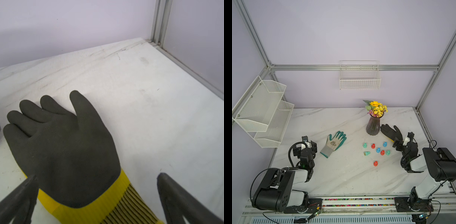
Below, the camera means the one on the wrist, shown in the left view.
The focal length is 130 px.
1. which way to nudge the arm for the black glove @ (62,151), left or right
Left.
